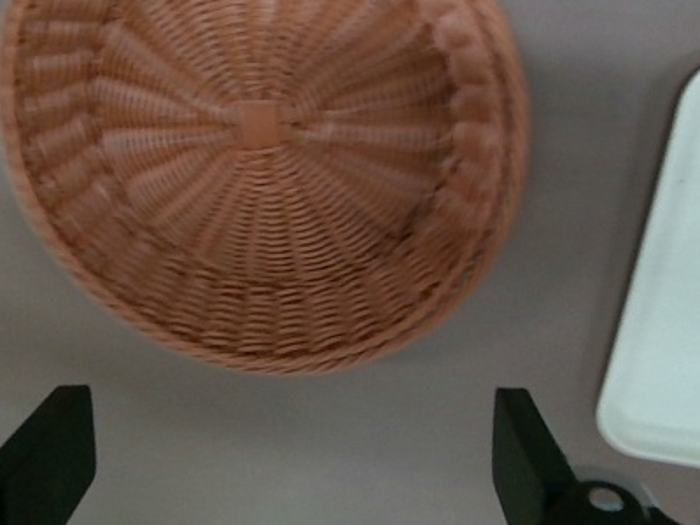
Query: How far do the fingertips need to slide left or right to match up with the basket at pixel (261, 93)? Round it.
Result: About 4 centimetres to the left.
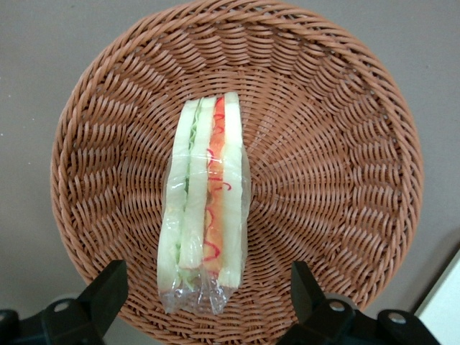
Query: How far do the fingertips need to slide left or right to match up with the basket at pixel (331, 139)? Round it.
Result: About 10 centimetres to the right.
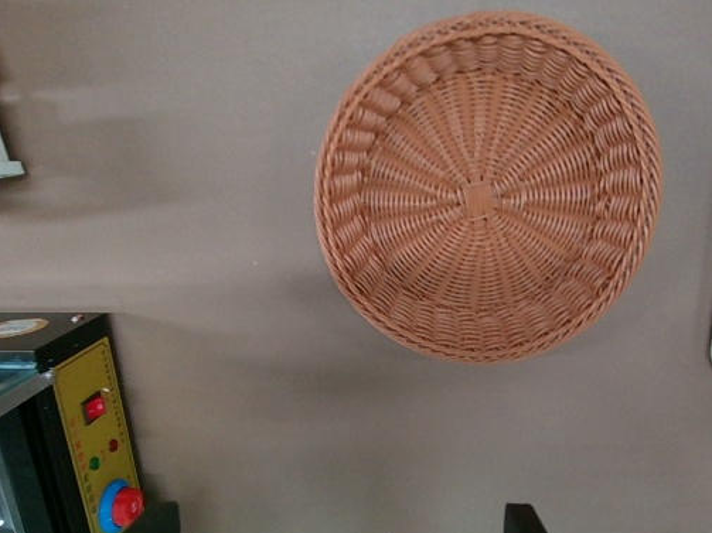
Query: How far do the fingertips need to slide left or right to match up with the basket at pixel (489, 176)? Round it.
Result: About 11 centimetres to the right.
